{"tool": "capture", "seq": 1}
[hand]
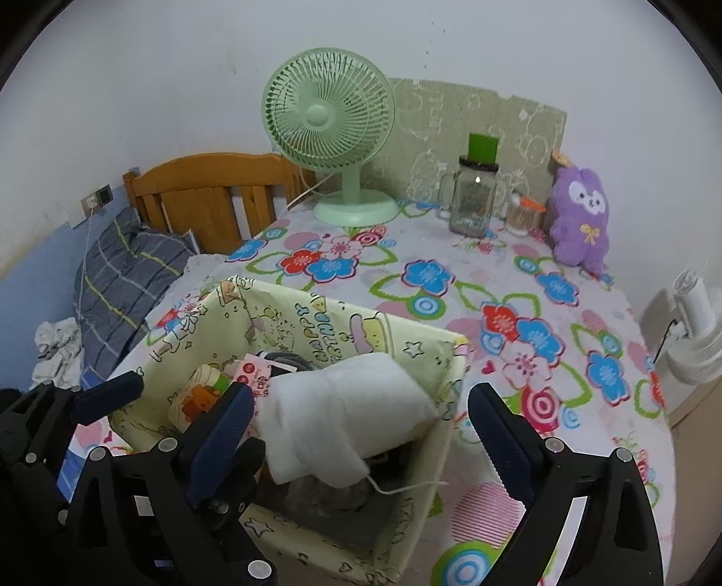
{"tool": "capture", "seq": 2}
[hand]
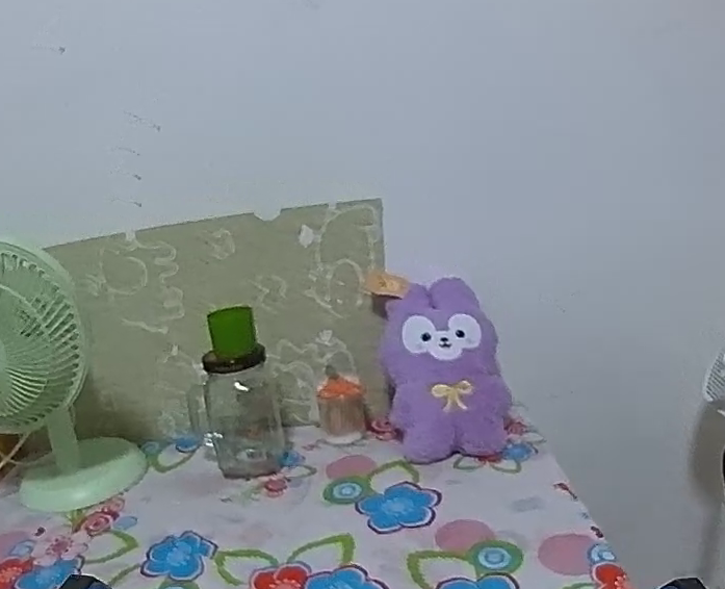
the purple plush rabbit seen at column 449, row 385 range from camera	0.70m.
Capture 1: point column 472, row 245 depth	0.46m.
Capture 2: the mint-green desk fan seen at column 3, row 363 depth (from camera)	0.58m.
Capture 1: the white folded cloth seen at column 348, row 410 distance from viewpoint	0.13m.
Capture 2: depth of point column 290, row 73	0.76m.
